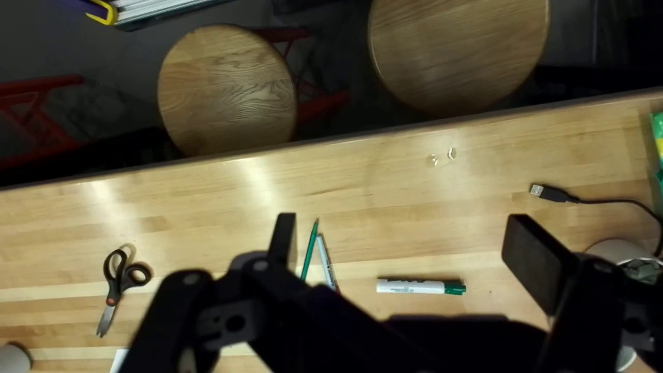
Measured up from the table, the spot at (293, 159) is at 0.000 m.
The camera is 0.484 m above the table.
